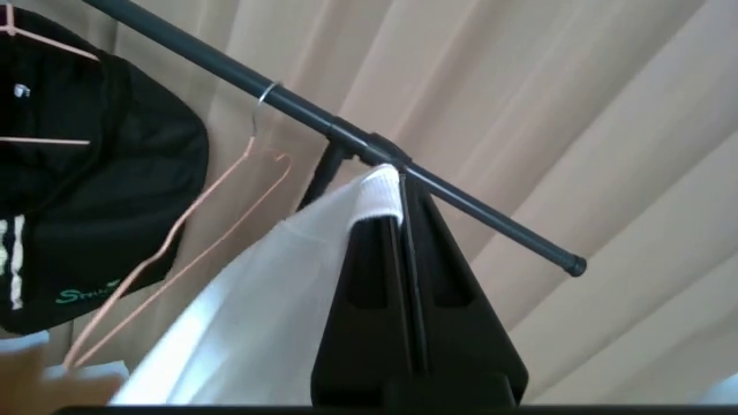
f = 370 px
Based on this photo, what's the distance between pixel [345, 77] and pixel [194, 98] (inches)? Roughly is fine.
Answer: Looks like 11 in.
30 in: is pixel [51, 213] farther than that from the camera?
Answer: no
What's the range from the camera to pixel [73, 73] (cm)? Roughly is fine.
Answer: I'd estimate 47 cm.
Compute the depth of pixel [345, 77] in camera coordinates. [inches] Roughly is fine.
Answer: 25 in.
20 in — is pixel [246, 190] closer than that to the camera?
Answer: no
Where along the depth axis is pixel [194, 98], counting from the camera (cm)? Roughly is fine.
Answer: 70 cm.
